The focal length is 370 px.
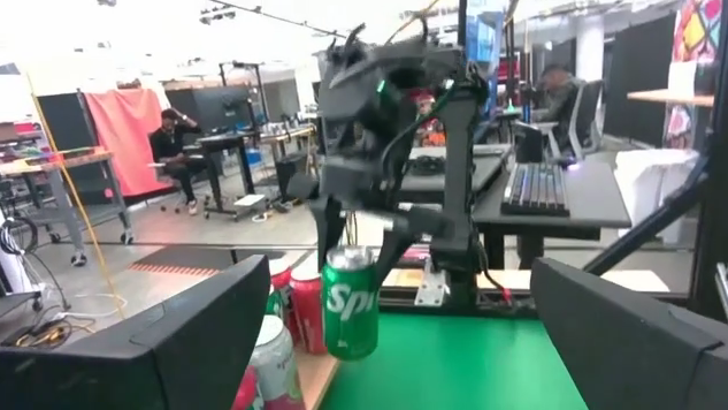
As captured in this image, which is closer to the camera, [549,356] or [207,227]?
[549,356]

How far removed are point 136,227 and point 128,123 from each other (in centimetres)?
147.3

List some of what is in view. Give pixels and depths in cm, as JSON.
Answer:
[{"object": "green Sprite can", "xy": [350, 302], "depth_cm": 38.5}]

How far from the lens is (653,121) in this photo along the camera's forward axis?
12.130ft

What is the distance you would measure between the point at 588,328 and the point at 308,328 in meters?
0.475

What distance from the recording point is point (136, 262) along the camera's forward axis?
336.4 centimetres

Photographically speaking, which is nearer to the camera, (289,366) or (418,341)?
(289,366)

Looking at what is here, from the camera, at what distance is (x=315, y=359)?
1.711 feet

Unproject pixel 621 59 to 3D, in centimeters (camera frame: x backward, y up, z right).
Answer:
(-404.7, 160.7, 284.7)

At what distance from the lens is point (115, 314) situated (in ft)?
8.233

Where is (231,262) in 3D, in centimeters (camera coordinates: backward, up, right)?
(-312.5, -47.8, -110.8)

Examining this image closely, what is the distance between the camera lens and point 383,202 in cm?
38.6

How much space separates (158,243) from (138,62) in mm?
2774

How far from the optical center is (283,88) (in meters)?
5.085

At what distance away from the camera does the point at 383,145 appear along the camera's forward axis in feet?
1.264

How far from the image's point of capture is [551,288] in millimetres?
95

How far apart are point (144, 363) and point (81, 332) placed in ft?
9.883

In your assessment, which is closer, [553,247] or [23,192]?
[553,247]
